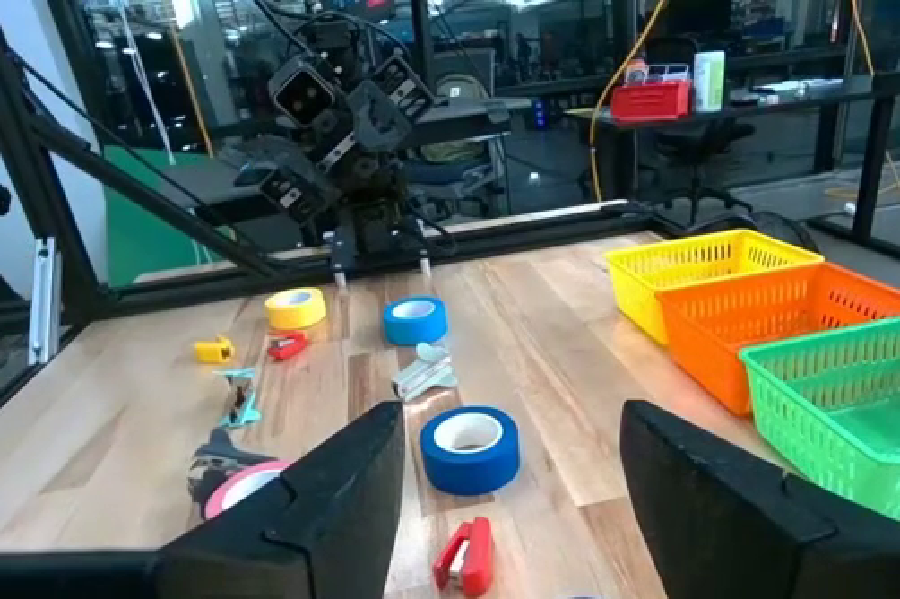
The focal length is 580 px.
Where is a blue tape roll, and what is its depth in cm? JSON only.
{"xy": [468, 440], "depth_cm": 37.1}
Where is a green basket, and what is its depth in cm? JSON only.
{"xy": [891, 397], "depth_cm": 37.7}
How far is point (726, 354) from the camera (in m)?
0.371
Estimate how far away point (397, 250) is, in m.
0.737
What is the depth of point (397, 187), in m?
0.701
